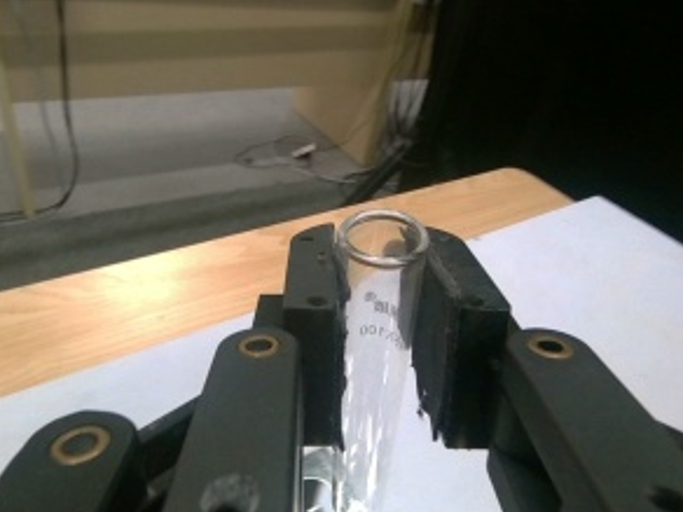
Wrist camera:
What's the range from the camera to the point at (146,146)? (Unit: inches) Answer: roughly 71.1 inches
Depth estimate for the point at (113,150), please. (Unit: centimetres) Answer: roughly 173.9 centimetres
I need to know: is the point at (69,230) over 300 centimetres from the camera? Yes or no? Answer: no
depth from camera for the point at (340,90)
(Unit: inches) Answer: roughly 75.4 inches
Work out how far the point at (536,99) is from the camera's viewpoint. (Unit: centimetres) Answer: roughly 128.4 centimetres
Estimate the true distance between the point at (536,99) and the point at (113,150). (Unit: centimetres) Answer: roughly 136.0 centimetres
